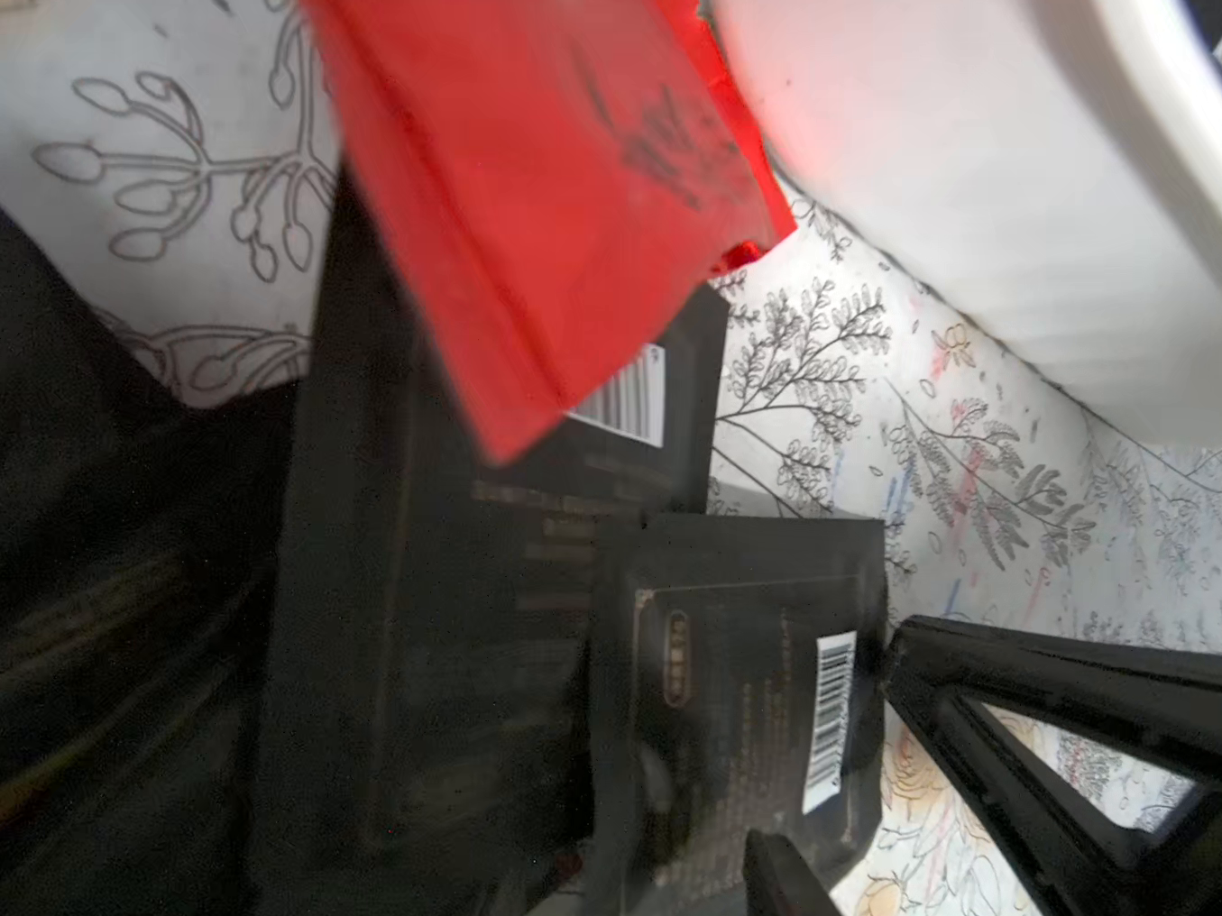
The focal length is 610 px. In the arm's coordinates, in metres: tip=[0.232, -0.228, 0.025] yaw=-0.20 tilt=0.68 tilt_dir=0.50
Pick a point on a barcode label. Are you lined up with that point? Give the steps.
Barcode label: at (839, 645)
Going straight down, the gripper lands at: (621, 864)
Gap right in the picture: about 0.061 m
Gap up in the picture: about 0.023 m
Picture right, in the arm's axes = (cos(yaw), sin(yaw)) = (cos(-0.20), sin(-0.20)) = (0.980, -0.199)
Picture up, in the arm's axes = (-sin(yaw), cos(yaw)) = (0.199, 0.980)
Move = gap right * picture right + gap up * picture up = 0.061 * (0.980, -0.199) + 0.023 * (0.199, 0.980) = (0.064, 0.010) m
Target = tip + move = (0.232, -0.228) + (0.064, 0.010) = (0.296, -0.218) m
Distance to move = sqrt(0.064^2 + 0.010^2) = 0.065 m
Lined up (within 0.02 m)? 0.065 >= 0.02, so no
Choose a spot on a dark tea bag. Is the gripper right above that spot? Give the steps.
Dark tea bag: at (736, 709)
Going straight down, the gripper lands at: (621, 864)
Gap right in the picture: about 0.026 m
Gap up in the picture: about 0.019 m
Picture right, in the arm's axes = (cos(yaw), sin(yaw)) = (cos(-0.20), sin(-0.20)) = (0.980, -0.199)
Picture up, in the arm's axes = (-sin(yaw), cos(yaw)) = (0.199, 0.980)
Move = gap right * picture right + gap up * picture up = 0.026 * (0.980, -0.199) + 0.019 * (0.199, 0.980) = (0.029, 0.013) m
Target = tip + move = (0.232, -0.228) + (0.029, 0.013) = (0.261, -0.215) m
Distance to move = sqrt(0.029^2 + 0.013^2) = 0.032 m
Lined up (within 0.02 m)? 0.032 >= 0.02, so no
